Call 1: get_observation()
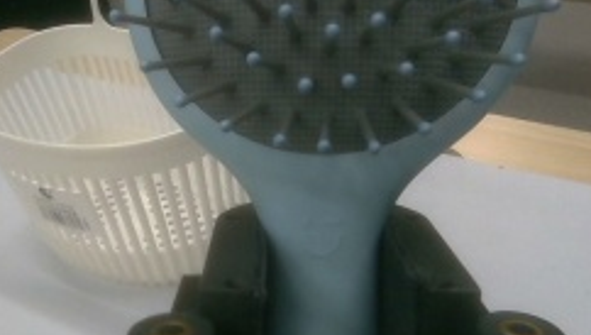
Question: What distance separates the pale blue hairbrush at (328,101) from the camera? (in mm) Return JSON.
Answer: {"value_mm": 86}

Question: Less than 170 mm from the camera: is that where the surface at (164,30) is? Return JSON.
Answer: {"value": true}

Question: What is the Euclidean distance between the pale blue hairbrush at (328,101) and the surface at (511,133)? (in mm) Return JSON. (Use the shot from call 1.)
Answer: {"value_mm": 395}

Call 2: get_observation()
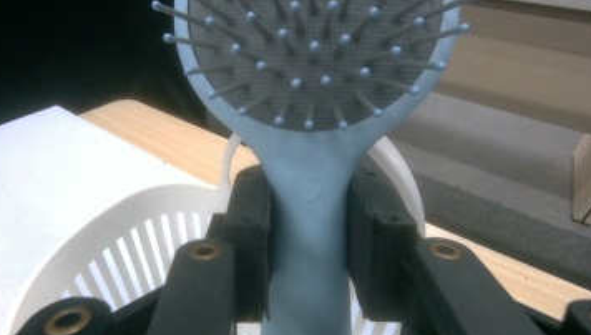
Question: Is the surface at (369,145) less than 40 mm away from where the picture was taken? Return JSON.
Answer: {"value": false}

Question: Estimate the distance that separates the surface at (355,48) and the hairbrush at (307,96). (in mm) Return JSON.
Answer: {"value_mm": 15}

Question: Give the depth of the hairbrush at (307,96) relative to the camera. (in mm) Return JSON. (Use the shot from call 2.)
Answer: {"value_mm": 86}

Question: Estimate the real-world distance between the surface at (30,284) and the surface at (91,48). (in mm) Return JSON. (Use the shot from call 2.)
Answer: {"value_mm": 1115}

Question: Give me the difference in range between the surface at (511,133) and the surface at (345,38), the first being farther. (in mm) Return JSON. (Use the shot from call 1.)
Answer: {"value_mm": 358}

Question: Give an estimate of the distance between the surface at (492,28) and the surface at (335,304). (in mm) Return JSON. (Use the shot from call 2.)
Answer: {"value_mm": 1493}

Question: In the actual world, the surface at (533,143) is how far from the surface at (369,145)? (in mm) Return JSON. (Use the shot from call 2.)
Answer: {"value_mm": 2213}

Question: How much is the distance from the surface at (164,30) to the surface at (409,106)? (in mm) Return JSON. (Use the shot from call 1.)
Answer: {"value_mm": 40}

